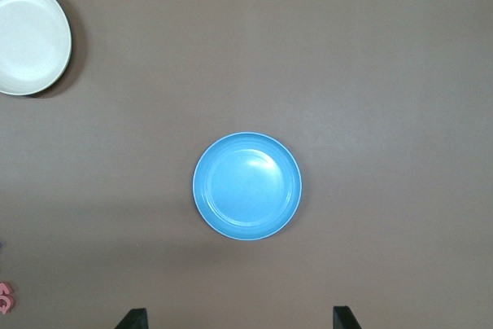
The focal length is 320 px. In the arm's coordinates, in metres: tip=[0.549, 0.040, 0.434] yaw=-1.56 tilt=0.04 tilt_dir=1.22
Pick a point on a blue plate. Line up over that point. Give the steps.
Blue plate: pixel (246, 177)
Going straight down, the gripper lands at: (263, 205)
Offset right in the image ≈ -0.030 m
Offset up in the image ≈ 0.053 m
Image right, in the arm's axes = (cos(yaw), sin(yaw)) = (cos(-1.56), sin(-1.56)) = (0.011, -1.000)
Image up, in the arm's axes = (-sin(yaw), cos(yaw)) = (1.000, 0.011)
Move = offset right · image right + offset up · image up = -0.030 · (0.011, -1.000) + 0.053 · (1.000, 0.011) = (0.053, 0.031) m
Goal = tip + move = (0.549, 0.040) + (0.053, 0.031) = (0.602, 0.071) m
Distance to move = √(0.053² + 0.031²) = 0.061 m
Lined up already (within 0.02 m)? 0.061 ≥ 0.02, so no
